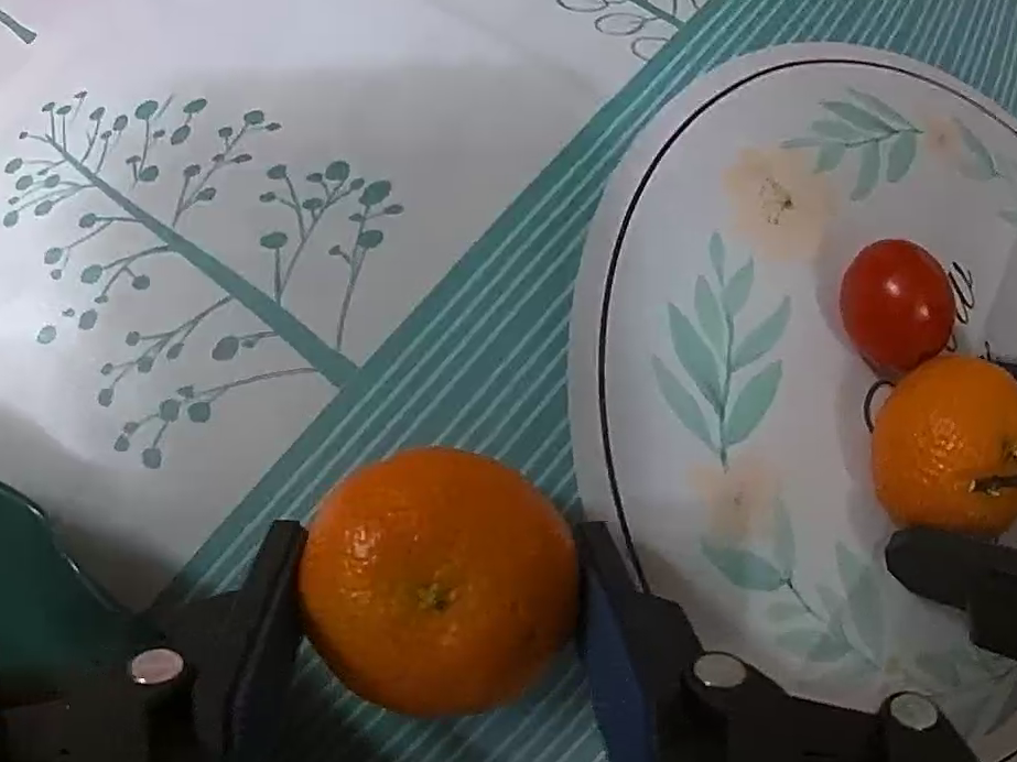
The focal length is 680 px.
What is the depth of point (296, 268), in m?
0.14
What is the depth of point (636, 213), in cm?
14.3
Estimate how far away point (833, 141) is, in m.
0.14
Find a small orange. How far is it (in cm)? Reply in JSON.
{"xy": [434, 575], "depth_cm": 9.3}
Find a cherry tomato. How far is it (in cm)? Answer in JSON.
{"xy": [894, 286], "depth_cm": 11.3}
